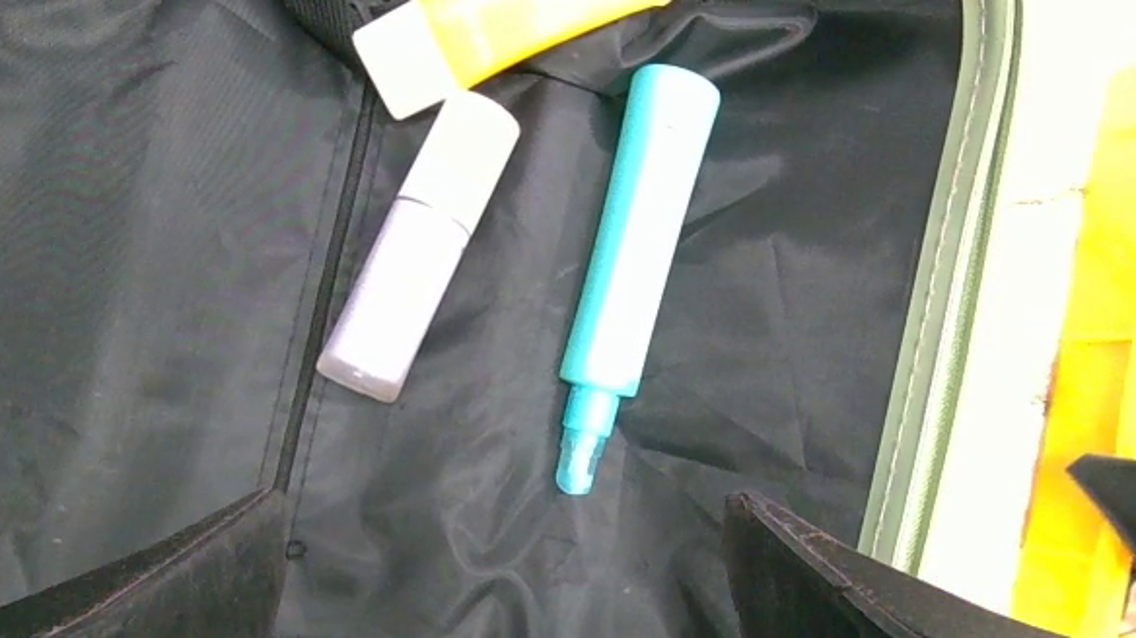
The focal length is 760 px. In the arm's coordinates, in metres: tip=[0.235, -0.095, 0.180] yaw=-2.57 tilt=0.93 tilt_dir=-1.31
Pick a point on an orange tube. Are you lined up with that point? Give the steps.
Orange tube: at (514, 0)
Spot straight below the gripper: (368, 455)
Error right in the image ≈ 0.044 m
Error up in the image ≈ 0.163 m
Image right, in the arm's axes = (cos(yaw), sin(yaw)) = (cos(-2.57), sin(-2.57)) = (-0.841, -0.541)
Image up, in the arm's axes = (-sin(yaw), cos(yaw)) = (0.541, -0.841)
Move = error right × image right + error up × image up = 0.044 × (-0.841, -0.541) + 0.163 × (0.541, -0.841) = (0.051, -0.161) m
Goal = tip + move = (0.235, -0.095) + (0.051, -0.161) = (0.286, -0.256) m
Distance to move = √(0.051² + (-0.161)²) = 0.169 m
Lined up (within 0.02 m)? 0.169 ≥ 0.02, so no
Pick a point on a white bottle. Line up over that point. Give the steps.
White bottle: at (423, 246)
Spot straight below the gripper: (368, 455)
Error right in the image ≈ 0.016 m
Error up in the image ≈ 0.077 m
Image right, in the arm's axes = (cos(yaw), sin(yaw)) = (cos(-2.57), sin(-2.57)) = (-0.841, -0.541)
Image up, in the arm's axes = (-sin(yaw), cos(yaw)) = (0.541, -0.841)
Move = error right × image right + error up × image up = 0.016 × (-0.841, -0.541) + 0.077 × (0.541, -0.841) = (0.028, -0.073) m
Goal = tip + move = (0.235, -0.095) + (0.028, -0.073) = (0.263, -0.168) m
Distance to move = √(0.028² + (-0.073)²) = 0.078 m
Lined up before moving (within 0.02 m)? 0.078 ≥ 0.02, so no
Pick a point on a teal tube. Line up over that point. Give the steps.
Teal tube: at (635, 265)
Spot straight below the gripper: (368, 455)
Error right in the image ≈ 0.102 m
Error up in the image ≈ 0.075 m
Image right, in the arm's axes = (cos(yaw), sin(yaw)) = (cos(-2.57), sin(-2.57)) = (-0.841, -0.541)
Image up, in the arm's axes = (-sin(yaw), cos(yaw)) = (0.541, -0.841)
Move = error right × image right + error up × image up = 0.102 × (-0.841, -0.541) + 0.075 × (0.541, -0.841) = (-0.045, -0.118) m
Goal = tip + move = (0.235, -0.095) + (-0.045, -0.118) = (0.190, -0.213) m
Distance to move = √((-0.045)² + (-0.118)²) = 0.126 m
Lined up before moving (within 0.02 m)? 0.126 ≥ 0.02, so no
